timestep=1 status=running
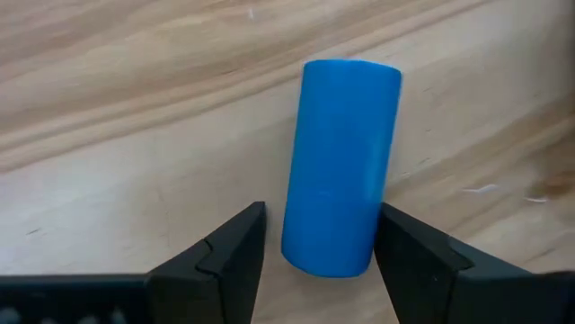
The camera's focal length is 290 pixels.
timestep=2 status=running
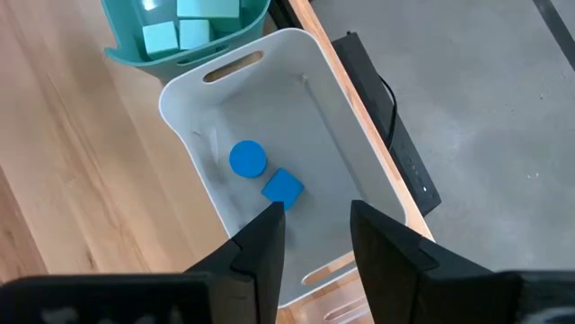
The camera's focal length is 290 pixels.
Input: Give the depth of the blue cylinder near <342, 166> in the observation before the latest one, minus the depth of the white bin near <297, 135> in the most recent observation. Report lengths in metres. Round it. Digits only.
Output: -0.23
